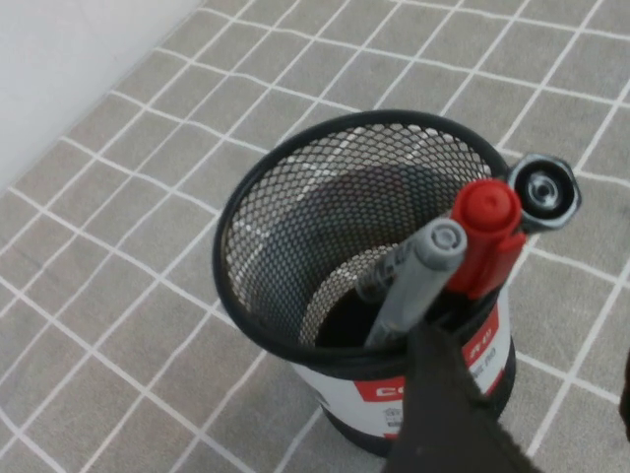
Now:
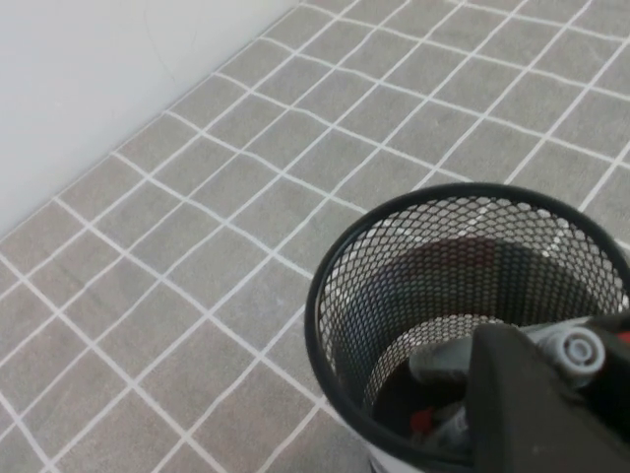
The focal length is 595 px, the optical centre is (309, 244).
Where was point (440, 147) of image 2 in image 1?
[374, 94]
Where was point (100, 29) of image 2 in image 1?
[32, 14]
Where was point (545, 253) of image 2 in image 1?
[442, 171]
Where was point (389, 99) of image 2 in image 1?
[324, 53]
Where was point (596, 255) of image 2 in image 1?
[478, 163]
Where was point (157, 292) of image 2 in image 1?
[111, 263]
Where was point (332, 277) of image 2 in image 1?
[240, 214]
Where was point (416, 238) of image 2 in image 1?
[325, 172]
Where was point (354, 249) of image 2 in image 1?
[261, 187]
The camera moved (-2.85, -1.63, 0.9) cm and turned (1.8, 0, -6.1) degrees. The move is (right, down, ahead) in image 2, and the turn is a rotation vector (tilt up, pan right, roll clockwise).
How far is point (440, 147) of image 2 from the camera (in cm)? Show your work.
In image 1: (374, 94)
Lens distortion: small
Corrected for the turn = (374, 94) rotated by (-1.8, 0, 6.1) degrees = (388, 121)
Disparity in x = 388 - 440 = -52 px
Pixels from centre = 388 - 309 = 79 px
Depth = (focal length * move right - pixels from centre * move ahead) / disparity = (595 * (-2.85) - 79 * 0.9) / (-52) = (-1695.75 - 71.1) / (-52) = -1766.85 / (-52) = 34.0 cm
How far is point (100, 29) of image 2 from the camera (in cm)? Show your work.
In image 1: (32, 14)
Lens distortion: small
Corrected for the turn = (32, 14) rotated by (-1.8, 0, 6.1) degrees = (60, 8)
Disparity in x = 60 - 100 = -40 px
Pixels from centre = 60 - 309 = -249 px
Depth = (focal length * move right - pixels from centre * move ahead) / disparity = (595 * (-2.85) - (-249) * 0.9) / (-40) = (-1695.75 - (-224.1)) / (-40) = -1471.65 / (-40) = 36.8 cm
